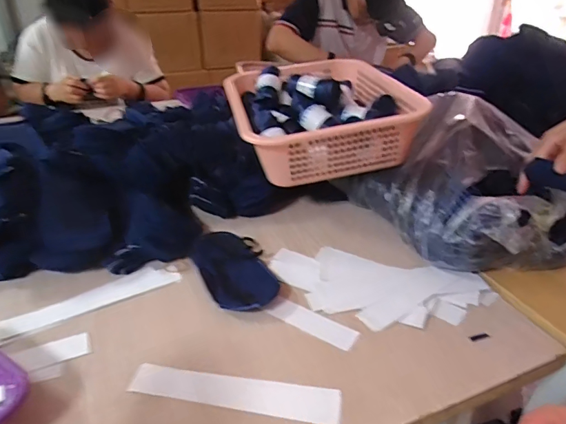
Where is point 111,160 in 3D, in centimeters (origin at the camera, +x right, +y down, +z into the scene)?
(-28.2, -8.6, 70.6)

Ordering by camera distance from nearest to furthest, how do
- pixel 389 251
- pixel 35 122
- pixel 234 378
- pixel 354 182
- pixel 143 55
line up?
1. pixel 234 378
2. pixel 389 251
3. pixel 354 182
4. pixel 35 122
5. pixel 143 55

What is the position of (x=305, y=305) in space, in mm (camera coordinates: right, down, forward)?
(30, 121, 546)

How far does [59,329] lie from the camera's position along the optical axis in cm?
51.1

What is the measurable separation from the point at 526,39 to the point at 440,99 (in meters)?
0.31

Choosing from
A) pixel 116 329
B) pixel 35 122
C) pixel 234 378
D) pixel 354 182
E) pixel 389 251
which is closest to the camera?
pixel 234 378

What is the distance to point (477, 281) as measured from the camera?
573mm

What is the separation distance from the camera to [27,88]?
1.33 m

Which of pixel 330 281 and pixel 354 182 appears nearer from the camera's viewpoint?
pixel 330 281

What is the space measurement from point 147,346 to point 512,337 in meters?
0.43

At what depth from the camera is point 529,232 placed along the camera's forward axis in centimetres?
54.5

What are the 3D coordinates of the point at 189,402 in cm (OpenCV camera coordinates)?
(-9.4, 19.2, 43.0)

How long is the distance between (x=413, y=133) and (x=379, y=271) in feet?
0.78

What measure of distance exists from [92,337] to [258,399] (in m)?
0.21

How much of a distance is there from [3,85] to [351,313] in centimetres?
153.1

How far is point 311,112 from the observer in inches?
26.81

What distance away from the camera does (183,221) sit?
25.51 inches

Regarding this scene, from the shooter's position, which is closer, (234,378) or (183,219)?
(234,378)

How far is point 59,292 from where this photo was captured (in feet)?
1.88

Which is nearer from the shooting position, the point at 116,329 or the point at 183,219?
the point at 116,329

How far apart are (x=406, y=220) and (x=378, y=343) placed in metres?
0.22

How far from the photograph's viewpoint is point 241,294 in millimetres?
548

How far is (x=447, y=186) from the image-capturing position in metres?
0.61
